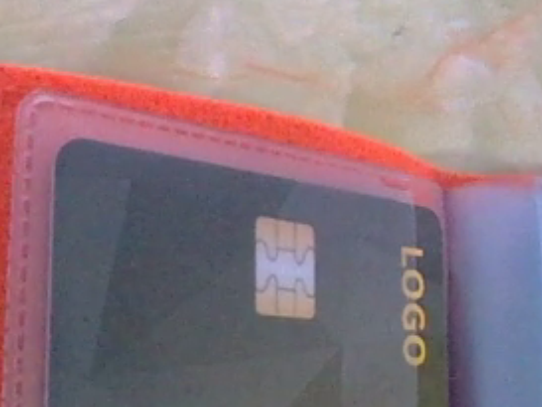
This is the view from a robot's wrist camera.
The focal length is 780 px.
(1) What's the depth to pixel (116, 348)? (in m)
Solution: 0.07
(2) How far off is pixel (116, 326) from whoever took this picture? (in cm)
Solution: 7
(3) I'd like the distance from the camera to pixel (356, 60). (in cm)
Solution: 13
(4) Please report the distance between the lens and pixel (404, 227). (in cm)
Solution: 10
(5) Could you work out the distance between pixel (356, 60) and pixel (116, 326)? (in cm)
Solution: 7
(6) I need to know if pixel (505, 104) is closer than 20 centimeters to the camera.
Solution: Yes.
